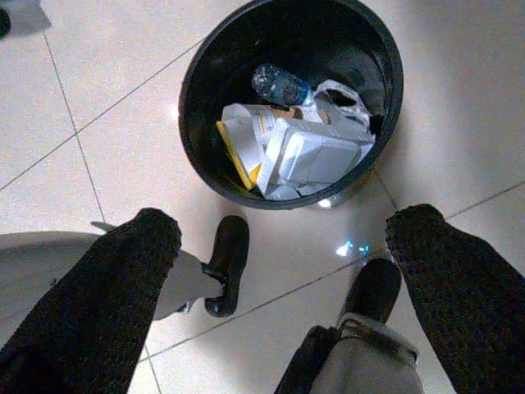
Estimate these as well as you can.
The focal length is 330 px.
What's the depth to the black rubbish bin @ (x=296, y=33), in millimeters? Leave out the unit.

421

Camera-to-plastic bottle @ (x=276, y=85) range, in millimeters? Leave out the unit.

448

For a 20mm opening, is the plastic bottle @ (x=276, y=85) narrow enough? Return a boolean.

False

